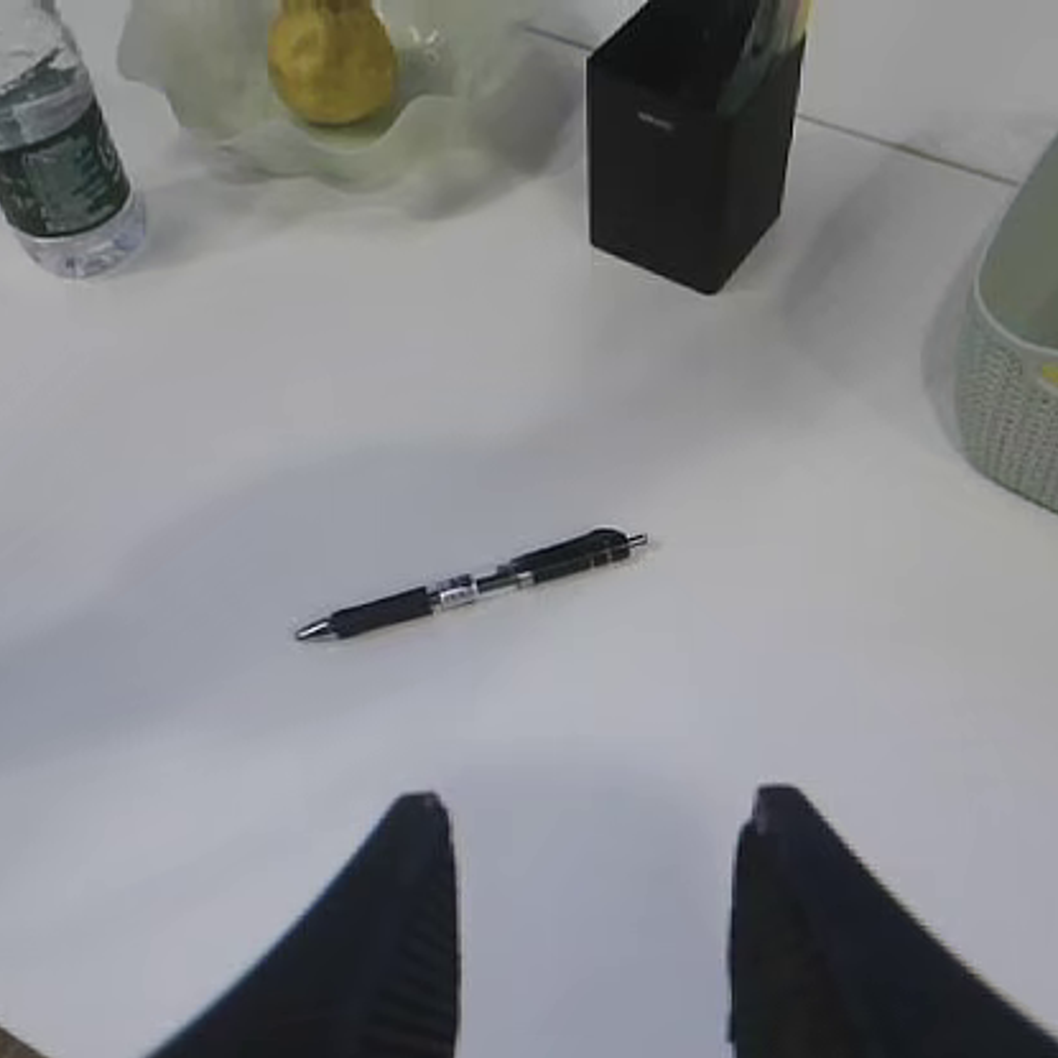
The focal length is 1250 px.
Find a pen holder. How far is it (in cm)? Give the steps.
Position in the image: (687, 179)
Edges: (589, 132), (786, 161)
Size in the image = √((786 - 589)² + (161 - 132)²) = 199 px
Physical size ≈ 9.6 cm
Depth = focal length × physical size / size in the image = 1250 × 9.6 / 199 = 60.3 cm
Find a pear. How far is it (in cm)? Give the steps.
Position in the image: (330, 52)
Edges: (268, 62), (396, 62)
Size in the image = 396 - 268 = 128 px
Physical size ≈ 6.6 cm
Depth = focal length × physical size / size in the image = 1250 × 6.6 / 128 = 64.5 cm
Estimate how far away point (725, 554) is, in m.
0.524
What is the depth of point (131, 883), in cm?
44.9
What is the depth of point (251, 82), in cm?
70.8
